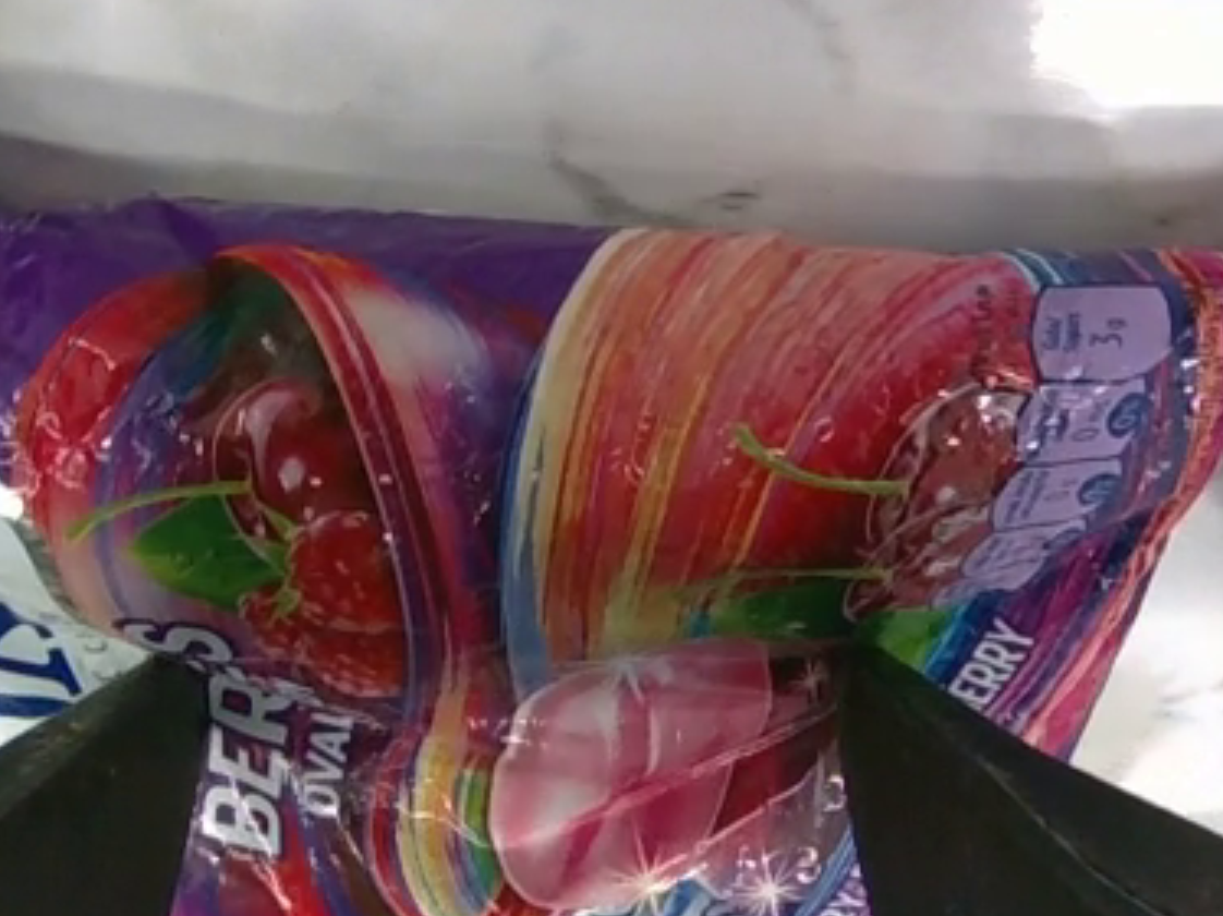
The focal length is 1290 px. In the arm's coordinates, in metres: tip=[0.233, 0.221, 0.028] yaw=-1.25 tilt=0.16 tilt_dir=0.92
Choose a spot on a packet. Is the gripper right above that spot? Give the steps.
Packet: pixel (511, 521)
Where the gripper would land: (515, 683)
Gap right in the image ≈ 0.002 m
Gap up in the image ≈ 0.034 m
Image right, in the arm's axes = (cos(yaw), sin(yaw)) = (cos(-1.25), sin(-1.25)) = (0.315, -0.949)
Image up, in the arm's axes = (-sin(yaw), cos(yaw)) = (0.949, 0.315)
Move = gap right * image right + gap up * image up = 0.002 * (0.315, -0.949) + 0.034 * (0.949, 0.315) = (0.033, 0.009) m
Goal = tip + move = (0.233, 0.221) + (0.033, 0.009) = (0.266, 0.230) m
Distance to move = sqrt(0.033^2 + 0.009^2) = 0.034 m
Lined up (within 0.02 m)? 0.034 >= 0.02, so no
